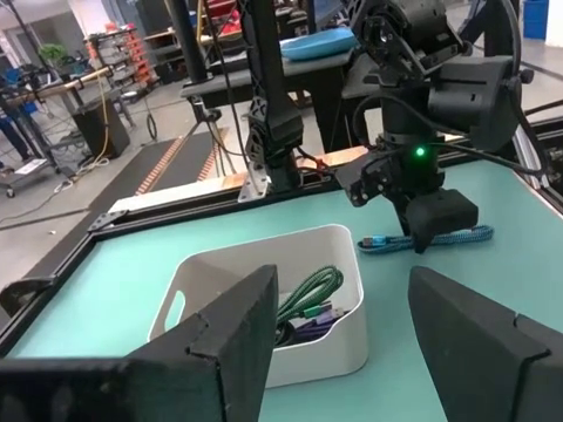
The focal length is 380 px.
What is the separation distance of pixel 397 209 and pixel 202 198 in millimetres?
469

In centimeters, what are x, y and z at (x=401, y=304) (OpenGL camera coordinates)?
(13.9, -10.8, -42.7)

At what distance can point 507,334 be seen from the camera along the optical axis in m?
0.063

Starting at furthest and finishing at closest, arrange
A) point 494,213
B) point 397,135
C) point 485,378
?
1. point 494,213
2. point 397,135
3. point 485,378

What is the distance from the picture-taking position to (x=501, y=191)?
0.566 meters

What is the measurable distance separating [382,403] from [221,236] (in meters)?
0.416

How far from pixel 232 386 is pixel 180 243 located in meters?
0.656

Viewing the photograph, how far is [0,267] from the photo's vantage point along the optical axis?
9.861 ft

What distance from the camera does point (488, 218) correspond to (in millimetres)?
518

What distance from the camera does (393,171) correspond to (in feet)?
1.291

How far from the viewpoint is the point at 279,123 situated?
59.0 centimetres

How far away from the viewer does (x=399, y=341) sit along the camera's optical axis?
38.8 cm

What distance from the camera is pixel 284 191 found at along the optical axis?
0.696 metres

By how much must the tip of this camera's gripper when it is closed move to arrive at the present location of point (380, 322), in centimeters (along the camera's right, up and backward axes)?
(9.2, -10.5, -30.7)

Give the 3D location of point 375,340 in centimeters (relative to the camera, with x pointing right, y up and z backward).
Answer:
(10.1, -13.8, -39.6)

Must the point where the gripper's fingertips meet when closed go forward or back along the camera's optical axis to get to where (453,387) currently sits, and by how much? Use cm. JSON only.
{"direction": "back", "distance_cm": 3.0}

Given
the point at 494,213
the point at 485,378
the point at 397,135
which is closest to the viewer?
the point at 485,378

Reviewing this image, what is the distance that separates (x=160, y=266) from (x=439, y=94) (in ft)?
1.653

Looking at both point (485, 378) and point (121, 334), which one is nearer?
point (485, 378)

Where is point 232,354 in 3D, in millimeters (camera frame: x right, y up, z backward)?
(-8, -24, -65)

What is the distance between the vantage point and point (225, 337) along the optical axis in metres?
0.066

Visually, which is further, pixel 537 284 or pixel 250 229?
pixel 250 229

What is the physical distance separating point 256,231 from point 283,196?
89 mm

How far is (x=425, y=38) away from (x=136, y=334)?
0.497 meters

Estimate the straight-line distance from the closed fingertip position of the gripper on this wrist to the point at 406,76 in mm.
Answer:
299

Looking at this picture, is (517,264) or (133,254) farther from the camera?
(133,254)

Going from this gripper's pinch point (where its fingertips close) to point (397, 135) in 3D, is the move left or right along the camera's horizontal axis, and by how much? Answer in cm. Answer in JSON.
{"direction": "right", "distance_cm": 9.9}
